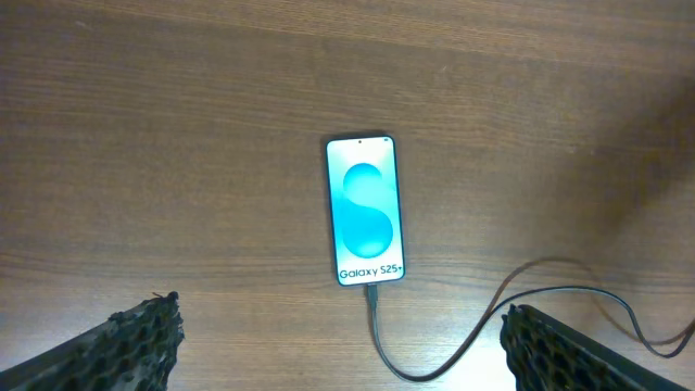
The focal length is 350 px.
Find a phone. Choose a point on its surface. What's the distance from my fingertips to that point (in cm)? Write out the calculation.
Where the fingertips would meet: at (344, 320), depth ≈ 9.5 cm
Phone: at (361, 158), depth ≈ 38.0 cm
Ahead = object depth - fingertip depth = 38.0 - 9.5 = 28.5 cm
Right of the fingertips ≈ 1.5 cm
Down from the fingertips ≈ -7.5 cm
Distance = √(ahead² + right² + down²) = √(28.5² + 1.5² + (-7.5)²) = 29.5 cm
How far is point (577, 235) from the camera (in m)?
0.42
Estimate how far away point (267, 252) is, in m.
0.38
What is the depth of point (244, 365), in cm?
37.7
